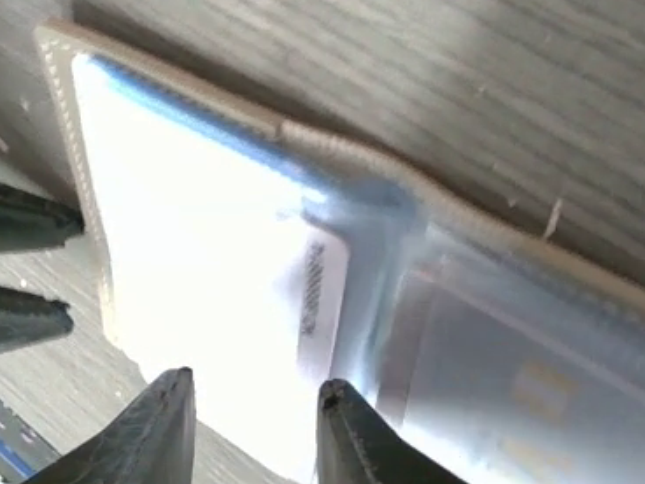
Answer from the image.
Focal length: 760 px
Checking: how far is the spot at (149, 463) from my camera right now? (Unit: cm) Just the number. 9
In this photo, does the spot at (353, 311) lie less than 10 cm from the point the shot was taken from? no
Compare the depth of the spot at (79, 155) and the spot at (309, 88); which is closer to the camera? spot at (309, 88)
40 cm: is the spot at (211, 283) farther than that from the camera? no
